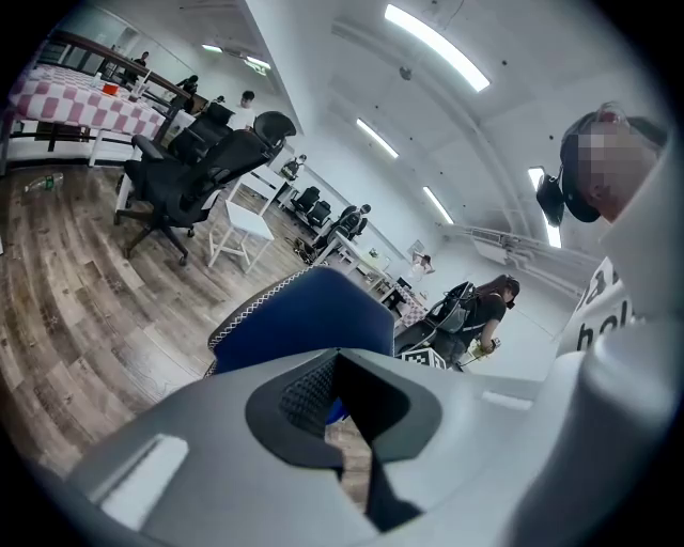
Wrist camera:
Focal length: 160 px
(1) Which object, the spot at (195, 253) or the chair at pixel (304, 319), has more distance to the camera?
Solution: spot at (195, 253)
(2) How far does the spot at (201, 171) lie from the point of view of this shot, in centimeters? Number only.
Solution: 56.4
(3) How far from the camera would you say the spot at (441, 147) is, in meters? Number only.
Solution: 2.506
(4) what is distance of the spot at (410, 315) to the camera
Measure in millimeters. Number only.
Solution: 2624
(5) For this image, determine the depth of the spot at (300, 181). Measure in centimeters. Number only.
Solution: 449.3
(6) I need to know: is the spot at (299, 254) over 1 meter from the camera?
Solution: Yes.
